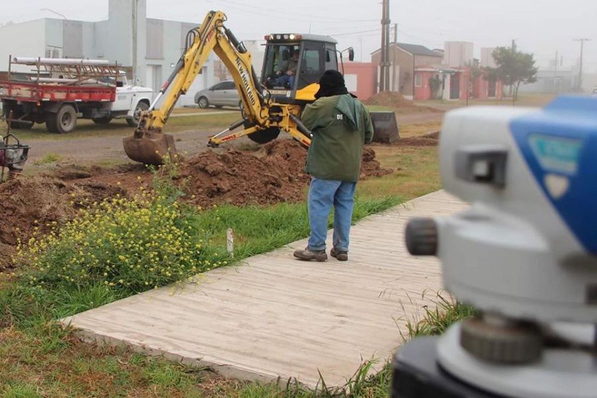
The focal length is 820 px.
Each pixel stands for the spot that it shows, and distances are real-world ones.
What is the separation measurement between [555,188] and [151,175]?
44.1 feet

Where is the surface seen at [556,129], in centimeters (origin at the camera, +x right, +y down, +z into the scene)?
(33, -9, 105)

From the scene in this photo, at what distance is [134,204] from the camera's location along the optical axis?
267 inches

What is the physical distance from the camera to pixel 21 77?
82.0 ft

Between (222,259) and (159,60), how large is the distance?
43.9 meters

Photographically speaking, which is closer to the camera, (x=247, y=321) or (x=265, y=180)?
(x=247, y=321)

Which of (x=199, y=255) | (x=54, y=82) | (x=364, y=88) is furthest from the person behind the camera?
(x=364, y=88)

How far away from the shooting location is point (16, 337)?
512cm

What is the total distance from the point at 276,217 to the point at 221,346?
4.32 metres

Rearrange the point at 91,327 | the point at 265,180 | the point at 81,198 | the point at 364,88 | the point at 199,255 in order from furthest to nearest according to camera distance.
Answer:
the point at 364,88 → the point at 265,180 → the point at 81,198 → the point at 199,255 → the point at 91,327

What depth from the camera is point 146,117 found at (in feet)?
48.1

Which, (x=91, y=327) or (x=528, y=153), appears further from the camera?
(x=91, y=327)

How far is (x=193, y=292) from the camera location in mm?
6191

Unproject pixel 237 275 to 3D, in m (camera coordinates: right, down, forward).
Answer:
(-0.51, 0.63, 6.75)

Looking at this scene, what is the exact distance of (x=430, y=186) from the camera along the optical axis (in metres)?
13.5

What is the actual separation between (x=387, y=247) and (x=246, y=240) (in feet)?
4.64

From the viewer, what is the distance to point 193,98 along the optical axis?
163ft

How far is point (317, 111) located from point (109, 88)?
1869 centimetres

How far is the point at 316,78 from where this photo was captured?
64.0 ft

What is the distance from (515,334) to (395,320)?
4362mm

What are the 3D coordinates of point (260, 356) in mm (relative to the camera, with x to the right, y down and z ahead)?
(-217, 895, 4652)

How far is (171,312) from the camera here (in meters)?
5.62

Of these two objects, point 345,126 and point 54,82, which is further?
point 54,82
